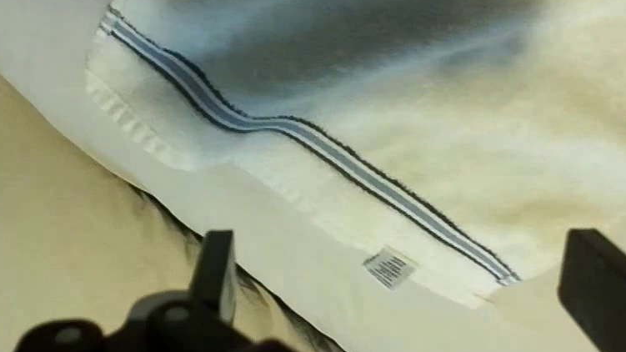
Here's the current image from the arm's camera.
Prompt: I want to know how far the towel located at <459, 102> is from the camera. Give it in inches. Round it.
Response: 13 in.

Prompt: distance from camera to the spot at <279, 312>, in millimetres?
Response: 489 mm.

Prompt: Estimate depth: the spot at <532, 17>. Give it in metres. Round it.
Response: 0.30 m.

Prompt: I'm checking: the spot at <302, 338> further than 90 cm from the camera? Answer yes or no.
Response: No.

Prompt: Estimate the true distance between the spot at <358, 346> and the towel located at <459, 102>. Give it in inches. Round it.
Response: 9 in.

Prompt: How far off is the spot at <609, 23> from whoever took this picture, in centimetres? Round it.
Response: 29 cm.

